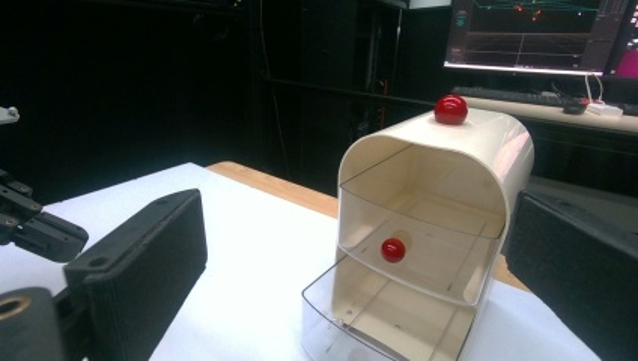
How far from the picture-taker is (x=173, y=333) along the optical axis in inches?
12.68

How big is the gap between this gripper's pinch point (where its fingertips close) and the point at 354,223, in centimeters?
16.6

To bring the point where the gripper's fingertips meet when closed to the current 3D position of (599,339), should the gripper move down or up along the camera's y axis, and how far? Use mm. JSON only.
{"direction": "down", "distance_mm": 25}

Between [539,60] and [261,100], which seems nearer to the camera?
[539,60]

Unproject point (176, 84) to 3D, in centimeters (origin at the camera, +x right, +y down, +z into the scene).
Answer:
(-60.0, -41.0, 137.6)

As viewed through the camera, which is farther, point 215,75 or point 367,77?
point 367,77

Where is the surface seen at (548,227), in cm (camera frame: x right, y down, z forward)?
(5.5, 1.1, 7.8)

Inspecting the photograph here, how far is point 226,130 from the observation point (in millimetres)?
1662

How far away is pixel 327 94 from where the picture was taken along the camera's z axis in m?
1.38

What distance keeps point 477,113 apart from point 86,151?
130.2 centimetres

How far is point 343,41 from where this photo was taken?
5.315ft

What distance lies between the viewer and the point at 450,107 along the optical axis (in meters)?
0.26

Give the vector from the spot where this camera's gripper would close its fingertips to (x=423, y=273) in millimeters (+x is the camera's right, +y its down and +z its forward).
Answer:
(70, 61, 135)

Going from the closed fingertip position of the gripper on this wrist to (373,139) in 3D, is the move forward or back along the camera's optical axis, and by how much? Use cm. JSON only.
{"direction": "forward", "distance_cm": 13.5}

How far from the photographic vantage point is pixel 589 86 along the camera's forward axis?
1238 millimetres

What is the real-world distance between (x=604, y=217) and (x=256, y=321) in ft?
5.46

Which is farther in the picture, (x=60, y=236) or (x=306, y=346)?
(x=306, y=346)

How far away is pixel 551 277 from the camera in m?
0.08

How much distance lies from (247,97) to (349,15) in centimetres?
63.6

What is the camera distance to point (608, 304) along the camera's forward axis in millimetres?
66

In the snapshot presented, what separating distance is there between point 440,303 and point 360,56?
1943mm

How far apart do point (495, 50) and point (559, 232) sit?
5.264ft

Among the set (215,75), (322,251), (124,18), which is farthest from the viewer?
(215,75)

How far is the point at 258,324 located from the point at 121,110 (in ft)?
3.90

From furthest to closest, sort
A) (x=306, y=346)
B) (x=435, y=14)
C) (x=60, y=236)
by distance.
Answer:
(x=435, y=14) > (x=306, y=346) > (x=60, y=236)

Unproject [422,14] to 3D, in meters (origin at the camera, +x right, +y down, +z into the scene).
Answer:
(0.604, -0.980, 1.900)

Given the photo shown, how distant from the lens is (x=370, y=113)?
7.068ft
